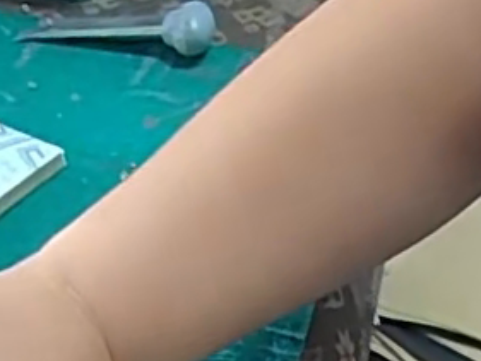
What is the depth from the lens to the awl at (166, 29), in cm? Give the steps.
Edge pixels: (19, 37), (216, 36)
True size across the view ≈ 10.3 cm
Apparent size = sqrt((216 - 19)^2 + (37 - 36)^2) = 197 px
Focal length ≈ 960 px
Distance = focal length * true size / apparent size = 960 * 10.3 / 197 = 50.2 cm
